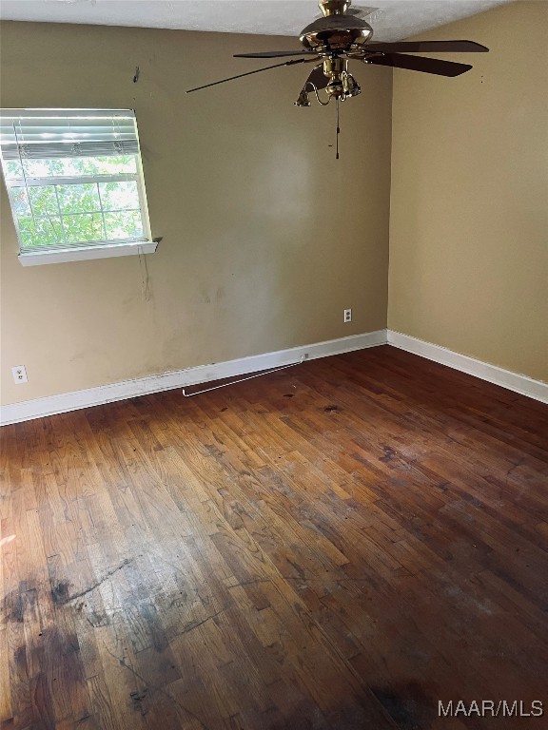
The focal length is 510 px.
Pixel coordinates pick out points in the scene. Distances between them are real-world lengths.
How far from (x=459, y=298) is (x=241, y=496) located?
2396 millimetres

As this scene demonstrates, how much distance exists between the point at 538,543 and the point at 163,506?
68.2 inches

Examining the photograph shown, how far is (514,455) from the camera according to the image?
283cm

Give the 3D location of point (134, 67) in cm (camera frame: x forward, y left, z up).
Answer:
(326, 89, 190)

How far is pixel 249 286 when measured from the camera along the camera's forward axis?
13.2ft

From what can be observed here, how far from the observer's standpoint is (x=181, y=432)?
130 inches

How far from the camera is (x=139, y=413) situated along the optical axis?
358 cm

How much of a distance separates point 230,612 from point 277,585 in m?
0.21

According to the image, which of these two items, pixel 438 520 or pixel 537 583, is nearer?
pixel 537 583

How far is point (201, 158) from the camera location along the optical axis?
11.8ft

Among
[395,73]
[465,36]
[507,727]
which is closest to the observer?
[507,727]

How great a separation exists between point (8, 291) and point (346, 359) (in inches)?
104

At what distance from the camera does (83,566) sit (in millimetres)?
2189

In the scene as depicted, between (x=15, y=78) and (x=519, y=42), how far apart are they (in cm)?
302

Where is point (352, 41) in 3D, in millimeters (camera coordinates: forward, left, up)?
(1600, -246, 1017)

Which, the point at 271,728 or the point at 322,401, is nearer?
the point at 271,728

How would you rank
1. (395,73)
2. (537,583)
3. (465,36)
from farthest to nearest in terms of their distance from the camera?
(395,73) > (465,36) > (537,583)

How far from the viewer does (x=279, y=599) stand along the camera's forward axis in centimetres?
196

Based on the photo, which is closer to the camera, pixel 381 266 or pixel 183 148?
pixel 183 148

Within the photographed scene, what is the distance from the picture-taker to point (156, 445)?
316 cm

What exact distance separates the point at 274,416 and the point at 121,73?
2419 mm

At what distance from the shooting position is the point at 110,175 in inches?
133

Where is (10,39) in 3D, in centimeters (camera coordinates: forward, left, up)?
(294, 152, 188)
